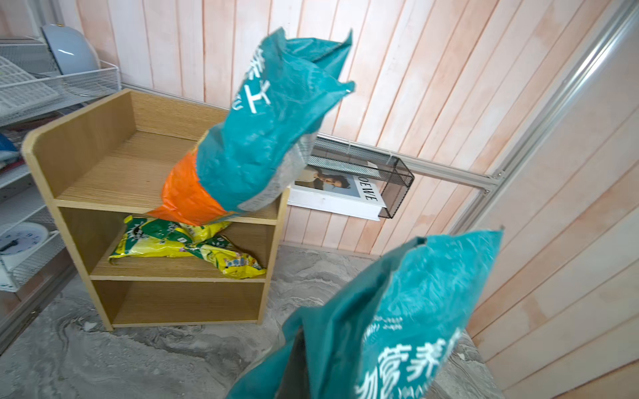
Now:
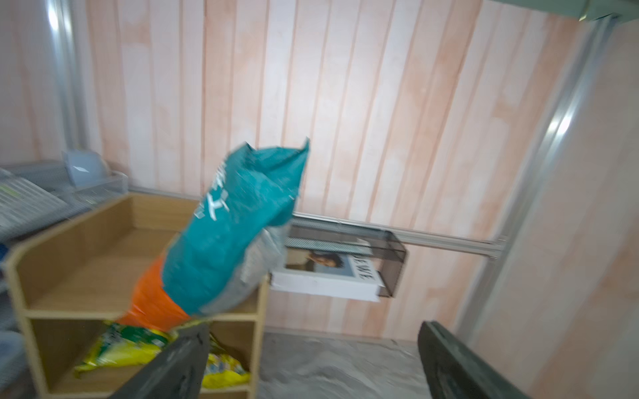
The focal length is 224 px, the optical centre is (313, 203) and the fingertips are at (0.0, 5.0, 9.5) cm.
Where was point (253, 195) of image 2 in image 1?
[303, 86]
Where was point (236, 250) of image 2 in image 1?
[284, 145]
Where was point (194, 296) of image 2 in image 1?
[235, 191]
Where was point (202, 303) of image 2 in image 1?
[243, 199]
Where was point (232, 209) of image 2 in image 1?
[274, 102]
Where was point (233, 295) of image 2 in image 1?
[267, 196]
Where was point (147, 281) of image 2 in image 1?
[179, 177]
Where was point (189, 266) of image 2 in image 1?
[230, 160]
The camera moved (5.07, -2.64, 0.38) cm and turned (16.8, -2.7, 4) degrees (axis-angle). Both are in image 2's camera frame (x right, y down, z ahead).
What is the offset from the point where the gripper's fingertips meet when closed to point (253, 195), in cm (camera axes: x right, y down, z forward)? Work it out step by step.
Same point in image 1: (303, 86)
Lens distortion: small
With the camera's turn undone = (303, 86) rotated by (-16.8, 2.7, -4) degrees = (309, 161)
Shift in x = 309 - 253 = 56 px
Pixels from centre = 309 - 313 = -4 px
Depth = (focal length * move right - pixels from centre * move ahead) / shift = (224 * 5.07 - (-4) * 0.38) / 56 = (1135.68 - (-1.52)) / 56 = 1137.2 / 56 = 20.3 cm
Right of the camera = (x - centre x) * depth / focal length = (253 - 313) * 20.3 / 224 = -5.4 cm
Down from the camera = (y - centre y) * depth / focal length = (195 - 203) * 20.3 / 224 = -0.7 cm
From the fingertips = (right, down, depth) - fingertips = (-5.4, -0.7, 20.3) - (0.0, 5.0, 9.5) = (-5.4, -5.7, 10.8) cm
Is that point where the fingertips would close? no
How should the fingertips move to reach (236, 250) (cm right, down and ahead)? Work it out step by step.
Same point in image 1: (284, 145)
Lens distortion: small
With the camera's turn undone = (284, 145) rotated by (-16.8, 2.7, -4) degrees = (294, 214)
Shift in x = 294 - 236 = 58 px
Pixels from centre = 294 - 313 = -19 px
Depth = (focal length * move right - pixels from centre * move ahead) / shift = (224 * 5.07 - (-19) * 0.38) / 58 = (1135.68 - (-7.22)) / 58 = 1142.9 / 58 = 19.7 cm
Right of the camera ~ -6.8 cm
Down from the camera ~ 3.8 cm
From the fingertips = (right, down, depth) - fingertips = (-6.8, 3.8, 19.7) - (0.0, 5.0, 9.5) = (-6.8, -1.2, 10.2) cm
Is that point where the fingertips would close? no
